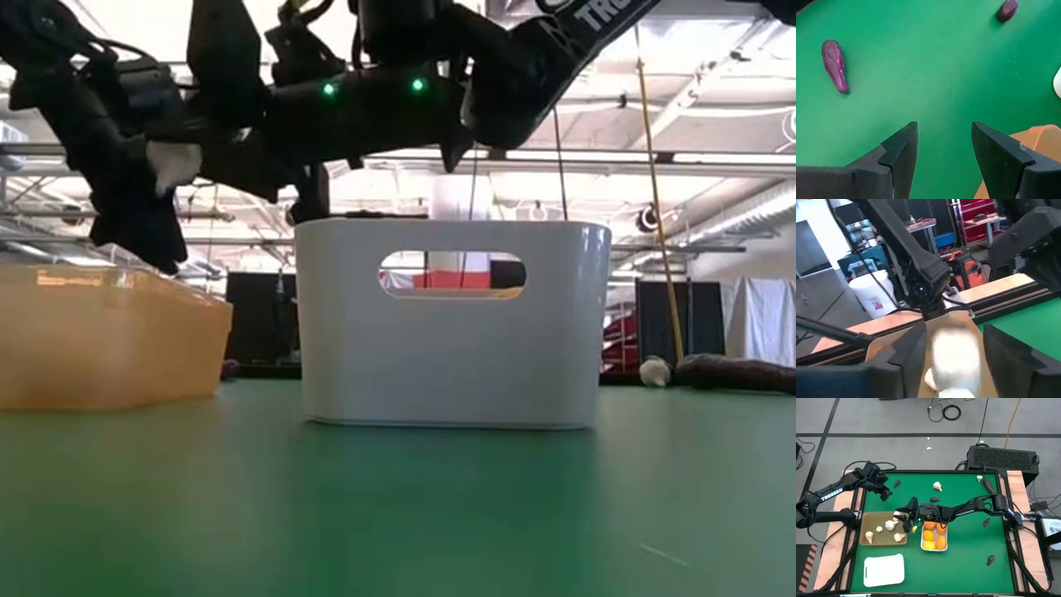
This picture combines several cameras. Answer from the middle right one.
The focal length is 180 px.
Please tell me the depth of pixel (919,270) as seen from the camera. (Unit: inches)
About 12.8in.
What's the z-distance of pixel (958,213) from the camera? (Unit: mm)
About 3068mm from the camera.
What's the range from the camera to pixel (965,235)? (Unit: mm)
I'd estimate 3251mm.
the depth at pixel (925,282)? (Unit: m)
About 0.326m from the camera.
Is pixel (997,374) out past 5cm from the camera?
yes
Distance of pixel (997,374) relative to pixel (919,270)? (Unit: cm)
Best guess: 26.0cm.
